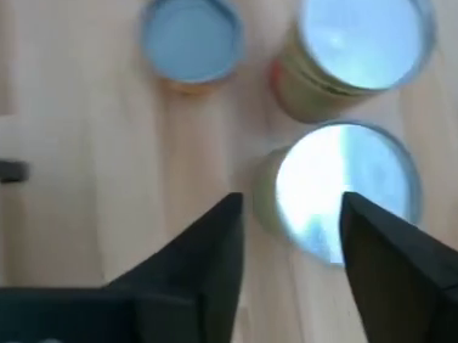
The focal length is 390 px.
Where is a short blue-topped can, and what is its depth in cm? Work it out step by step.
Pixel: (190, 34)
Endpoints: (152, 67), (232, 5)
Span in the image = sqrt((232 - 152)^2 + (67 - 5)^2) = 101 px
Physical span ≈ 6.3 cm
Distance from the camera = focal length * physical span / span in the image = 390 * 6.3 / 101 = 24.3 cm
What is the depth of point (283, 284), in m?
0.26
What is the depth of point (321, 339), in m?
0.26
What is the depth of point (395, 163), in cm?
18.5
